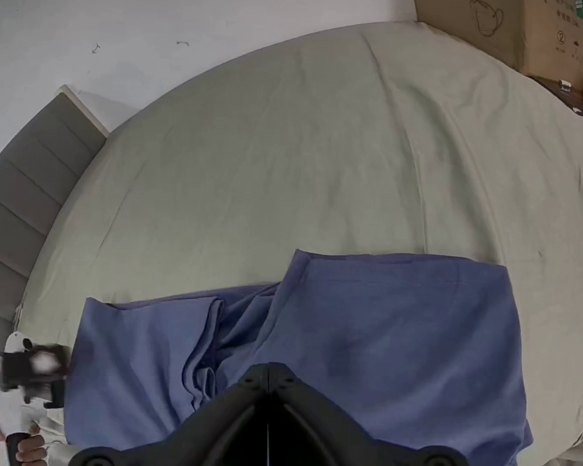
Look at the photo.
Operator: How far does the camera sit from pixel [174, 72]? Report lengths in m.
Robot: The camera is 0.834 m from pixel [174, 72].
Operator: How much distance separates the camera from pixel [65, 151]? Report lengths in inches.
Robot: Around 27.4 in.
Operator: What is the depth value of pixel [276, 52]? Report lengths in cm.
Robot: Looks like 67.1 cm.
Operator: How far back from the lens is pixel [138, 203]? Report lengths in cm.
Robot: I'd say 37.9 cm.
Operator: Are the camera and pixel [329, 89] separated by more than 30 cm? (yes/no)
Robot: yes
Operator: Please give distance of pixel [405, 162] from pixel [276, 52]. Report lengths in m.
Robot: About 0.679 m apart.
